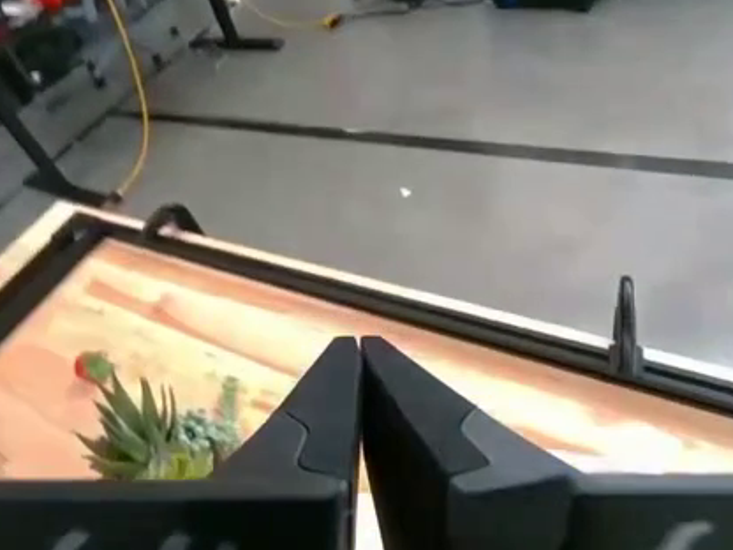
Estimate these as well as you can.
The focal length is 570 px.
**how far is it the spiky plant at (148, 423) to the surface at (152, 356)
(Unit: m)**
0.20 m

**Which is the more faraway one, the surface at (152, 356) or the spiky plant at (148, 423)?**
the surface at (152, 356)

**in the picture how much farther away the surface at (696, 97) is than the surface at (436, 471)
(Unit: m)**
2.14 m

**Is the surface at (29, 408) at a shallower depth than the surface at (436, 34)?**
yes

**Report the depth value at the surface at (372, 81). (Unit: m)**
2.88 m

